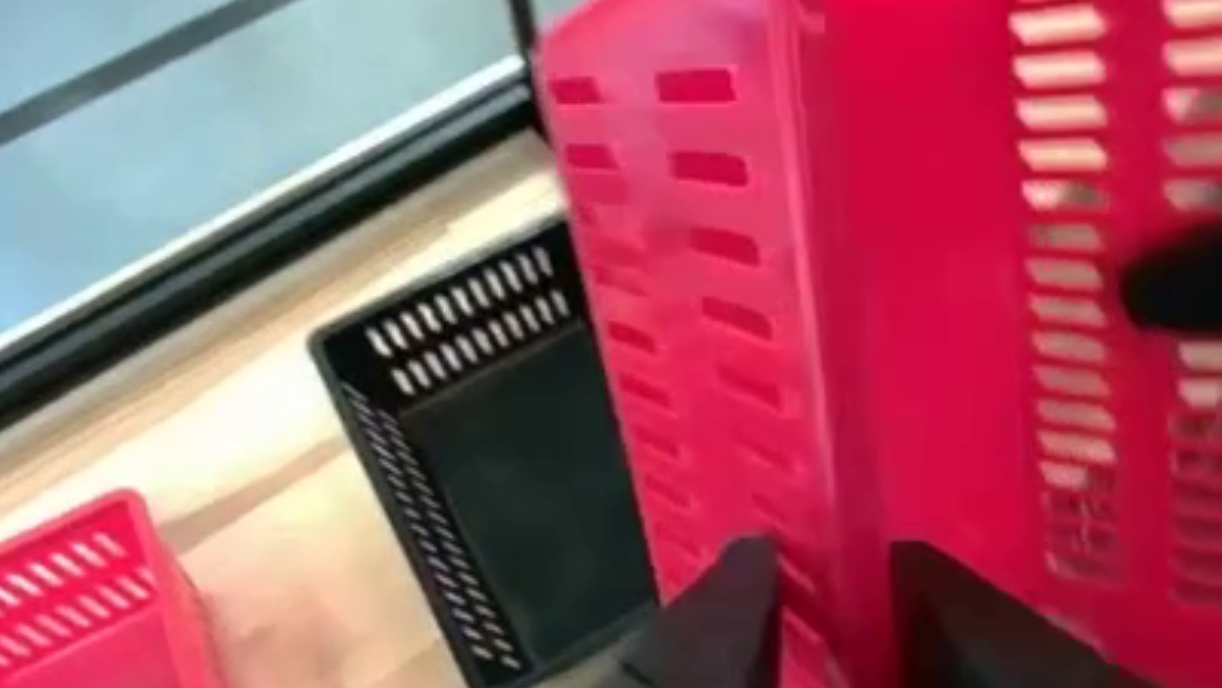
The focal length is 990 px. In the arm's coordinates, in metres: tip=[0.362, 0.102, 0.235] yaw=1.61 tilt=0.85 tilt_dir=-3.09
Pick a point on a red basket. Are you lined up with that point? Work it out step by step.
Red basket: at (832, 545)
Going straight down, the gripper lands at: (850, 588)
Gap right in the picture ≈ -0.003 m
Gap up in the picture ≈ -0.003 m
Picture right, in the arm's axes = (cos(yaw), sin(yaw)) = (cos(1.61), sin(1.61)) = (-0.039, 0.999)
Picture up, in the arm's axes = (-sin(yaw), cos(yaw)) = (-0.999, -0.039)
Move = gap right * picture right + gap up * picture up = -0.003 * (-0.039, 0.999) + (-0.003) * (-0.999, -0.039) = (0.003, -0.003) m
Target = tip + move = (0.362, 0.102) + (0.003, -0.003) = (0.365, 0.099) m
Length of the move = sqrt(0.003^2 + (-0.003)^2) = 0.004 m
Lined up (within 0.02 m)? 0.004 < 0.02, so yes
